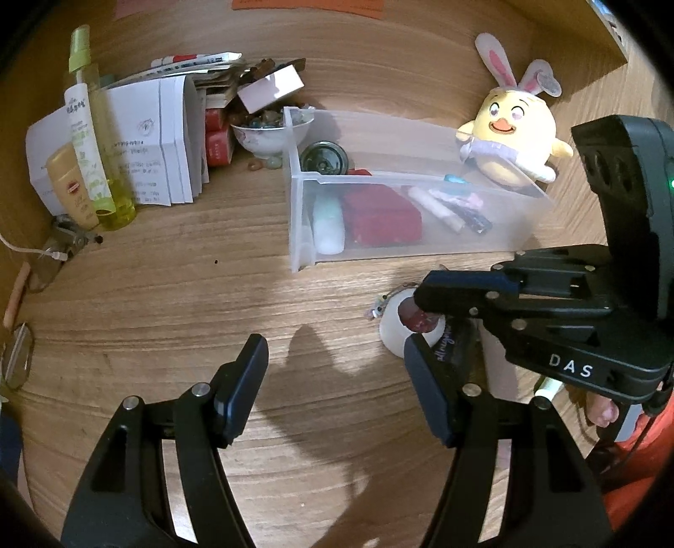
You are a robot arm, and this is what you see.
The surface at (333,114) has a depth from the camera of twenty-four centimetres.
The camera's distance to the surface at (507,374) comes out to fourteen centimetres.
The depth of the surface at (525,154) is twenty-eight centimetres.
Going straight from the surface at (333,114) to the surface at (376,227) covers sixteen centimetres.
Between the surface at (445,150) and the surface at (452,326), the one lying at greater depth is the surface at (445,150).
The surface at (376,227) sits eighteen centimetres from the camera.
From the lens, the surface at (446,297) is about thirteen centimetres away.
